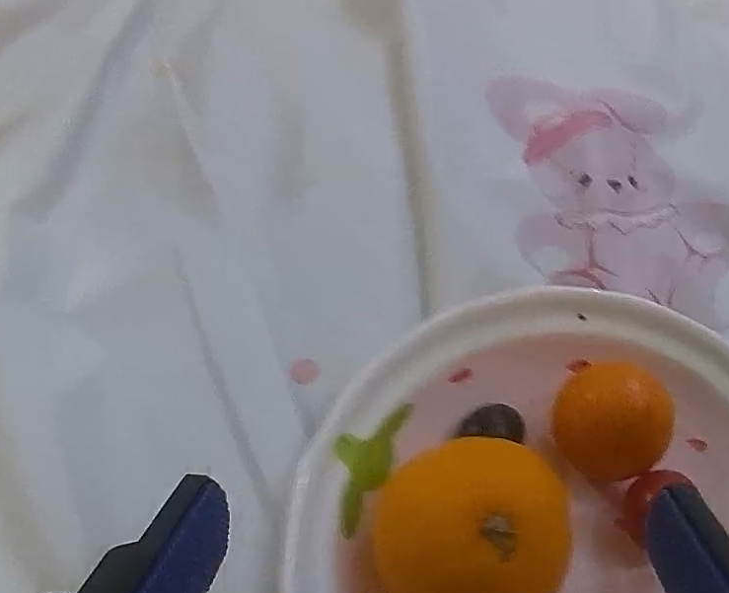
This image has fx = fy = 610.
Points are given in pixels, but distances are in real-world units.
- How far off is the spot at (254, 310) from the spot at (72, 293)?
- 7.6 cm
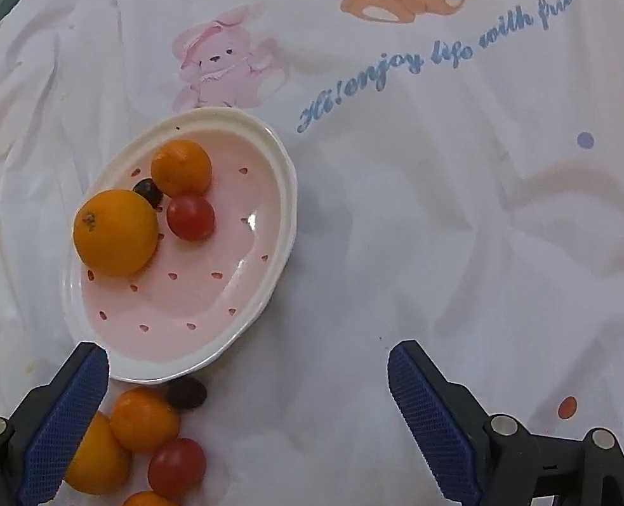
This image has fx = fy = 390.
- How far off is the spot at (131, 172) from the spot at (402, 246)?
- 22.1 cm
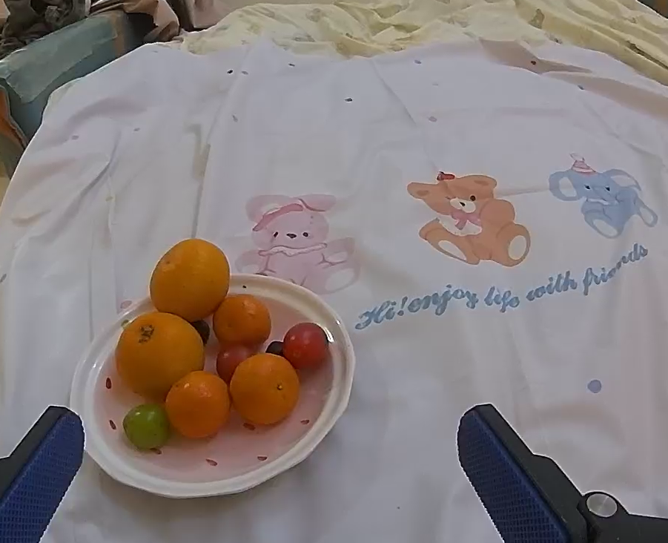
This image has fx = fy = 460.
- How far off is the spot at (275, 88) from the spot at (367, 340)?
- 48.7 cm
